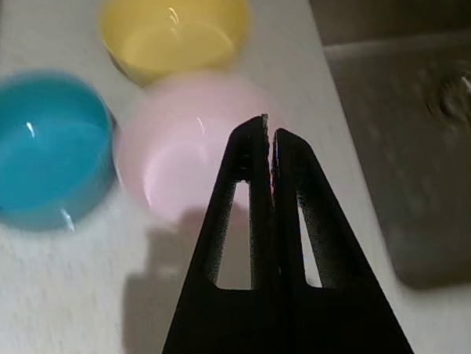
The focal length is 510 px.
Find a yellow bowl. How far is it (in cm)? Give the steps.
Pixel: (174, 16)
Opposite edges: (100, 32), (248, 5)
Apparent size = √((248 - 100)² + (32 - 5)²) = 150 px
True size ≈ 12.0 cm
Depth = focal length × true size / apparent size = 510 × 12.0 / 150 = 40.8 cm
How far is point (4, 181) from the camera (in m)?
0.36
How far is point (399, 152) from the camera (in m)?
0.63
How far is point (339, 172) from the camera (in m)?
0.37
